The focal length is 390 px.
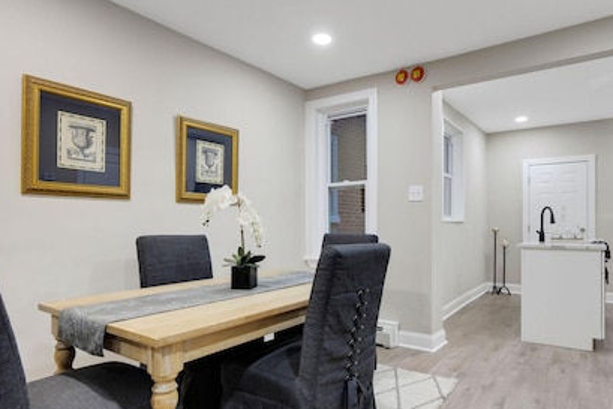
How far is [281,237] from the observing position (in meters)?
3.81

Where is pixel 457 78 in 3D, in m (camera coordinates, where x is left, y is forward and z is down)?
(-1.27, 3.19, -1.03)

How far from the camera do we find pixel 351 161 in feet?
13.2

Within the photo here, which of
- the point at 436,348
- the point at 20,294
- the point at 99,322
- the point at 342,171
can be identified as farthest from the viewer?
the point at 342,171

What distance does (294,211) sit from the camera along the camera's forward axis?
3.97 m

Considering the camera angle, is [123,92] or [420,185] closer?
[123,92]

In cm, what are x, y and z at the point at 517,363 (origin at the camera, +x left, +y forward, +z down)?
(-167, 287, 125)

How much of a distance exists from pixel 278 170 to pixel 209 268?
142cm

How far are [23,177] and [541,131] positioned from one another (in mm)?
6039

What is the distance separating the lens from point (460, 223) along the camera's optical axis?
4964mm

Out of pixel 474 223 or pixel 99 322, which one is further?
pixel 474 223

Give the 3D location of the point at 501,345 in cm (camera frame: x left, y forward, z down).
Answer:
(-176, 331, 127)

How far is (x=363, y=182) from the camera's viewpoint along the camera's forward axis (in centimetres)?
386

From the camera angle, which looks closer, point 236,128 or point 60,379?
point 60,379

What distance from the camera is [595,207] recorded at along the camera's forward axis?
5.04m

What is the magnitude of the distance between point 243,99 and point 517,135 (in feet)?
14.4

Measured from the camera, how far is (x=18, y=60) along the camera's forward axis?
2.27 meters

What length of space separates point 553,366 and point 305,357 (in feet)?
7.78

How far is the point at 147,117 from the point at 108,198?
0.62 m

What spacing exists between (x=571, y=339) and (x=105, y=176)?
3.82 metres

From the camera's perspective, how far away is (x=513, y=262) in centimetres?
577

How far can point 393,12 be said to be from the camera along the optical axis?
2.62 meters

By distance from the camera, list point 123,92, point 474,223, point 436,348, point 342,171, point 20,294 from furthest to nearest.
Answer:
point 474,223 → point 342,171 → point 436,348 → point 123,92 → point 20,294
